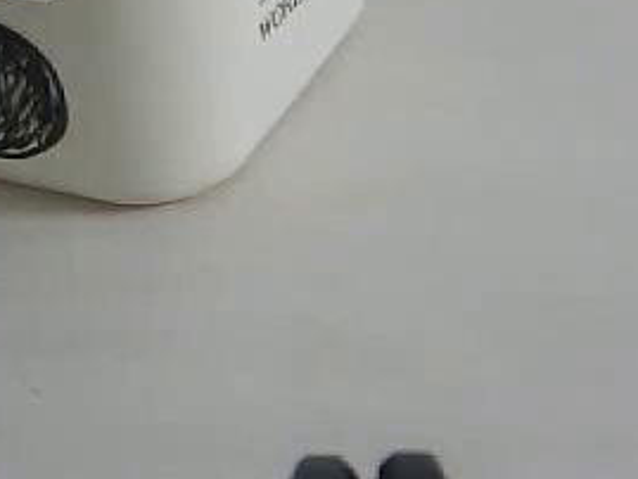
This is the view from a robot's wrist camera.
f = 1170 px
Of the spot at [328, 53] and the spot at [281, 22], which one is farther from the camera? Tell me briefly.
The spot at [328, 53] is further away.
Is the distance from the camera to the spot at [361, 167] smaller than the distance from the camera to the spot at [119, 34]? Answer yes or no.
no
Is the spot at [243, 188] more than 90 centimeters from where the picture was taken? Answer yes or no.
no
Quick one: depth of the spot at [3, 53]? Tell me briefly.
Around 43.7 centimeters.
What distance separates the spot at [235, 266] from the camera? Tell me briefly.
About 44.0 centimeters.
